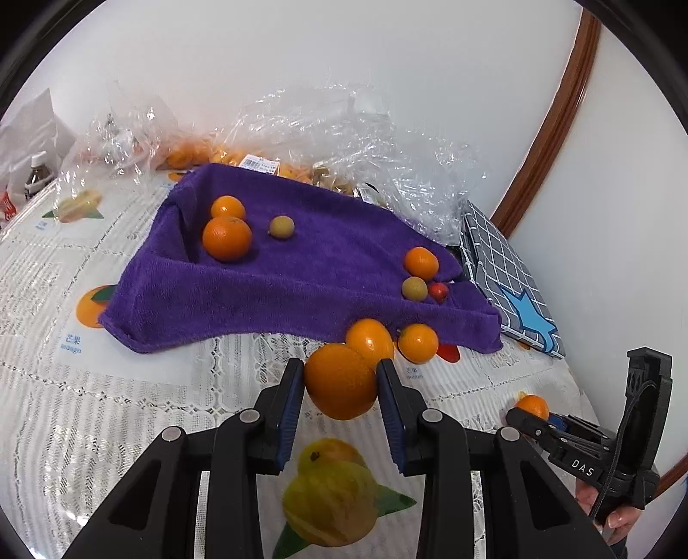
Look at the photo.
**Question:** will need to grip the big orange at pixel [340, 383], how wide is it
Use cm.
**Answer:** About 2.9 cm.

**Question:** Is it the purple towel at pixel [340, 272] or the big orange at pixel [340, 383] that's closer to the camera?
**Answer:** The big orange is nearer the lens.

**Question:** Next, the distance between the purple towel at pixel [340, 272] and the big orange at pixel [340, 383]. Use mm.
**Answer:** It's about 164 mm.

